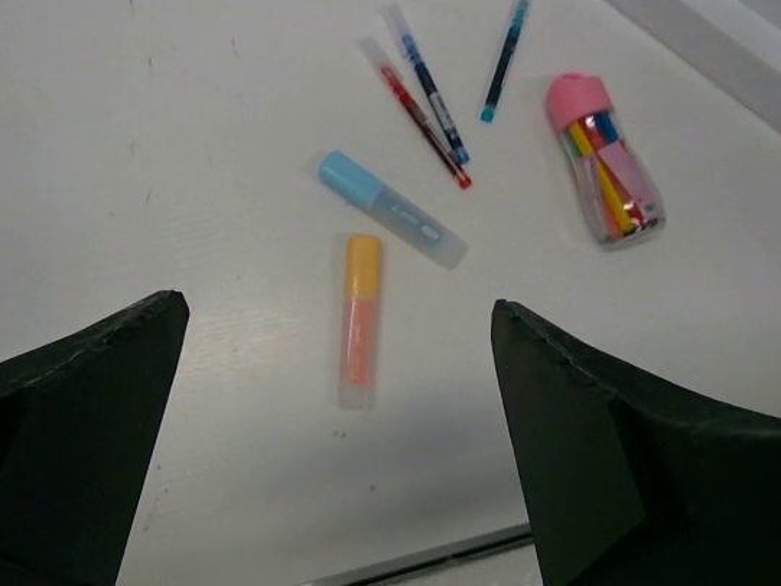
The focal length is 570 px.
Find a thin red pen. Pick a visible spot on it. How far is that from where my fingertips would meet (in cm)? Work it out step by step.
Where the fingertips would meet: at (334, 308), depth ≈ 14.9 cm
Thin red pen: at (368, 45), depth ≈ 44.3 cm
Forward = object depth - fingertip depth = 44.3 - 14.9 = 29.4 cm
Right of the fingertips ≈ 1.4 cm
Down from the fingertips ≈ -17.2 cm
Total distance = √(forward² + right² + down²) = √(29.4² + 1.4² + (-17.2)²) = 34.1 cm
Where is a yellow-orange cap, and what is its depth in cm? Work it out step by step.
Pixel: (365, 253)
Opposite edges: (363, 235), (363, 296)
Span in the image = 296 - 235 = 61 px
True span ≈ 4.2 cm
Distance = focal length · true span / span in the image = 570 · 4.2 / 61 = 39.2 cm
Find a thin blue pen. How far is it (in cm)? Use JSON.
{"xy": [391, 12], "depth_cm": 45.1}
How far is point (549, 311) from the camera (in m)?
0.408
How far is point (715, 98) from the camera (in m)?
0.460
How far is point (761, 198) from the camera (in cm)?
44.3
